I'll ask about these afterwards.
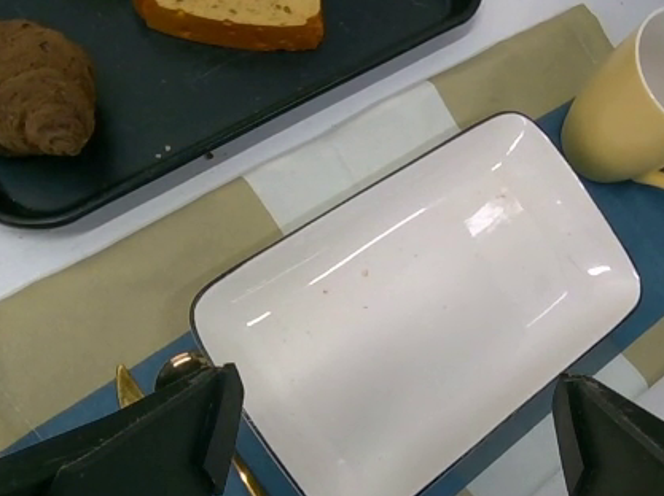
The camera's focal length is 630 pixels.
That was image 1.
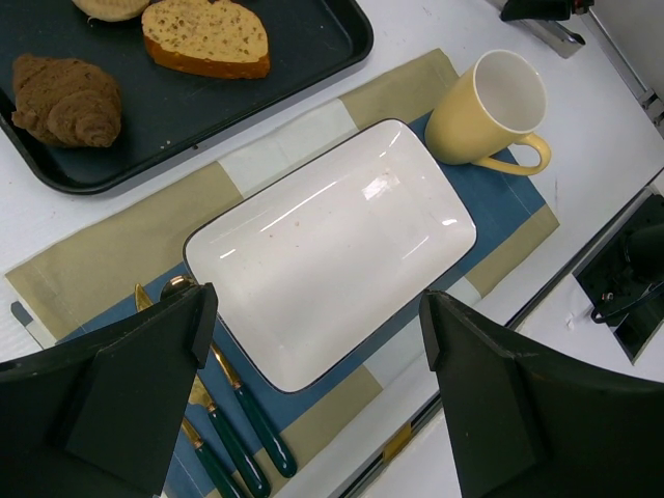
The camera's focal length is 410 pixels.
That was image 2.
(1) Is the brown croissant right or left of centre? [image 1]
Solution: left
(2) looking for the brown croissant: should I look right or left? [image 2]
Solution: left
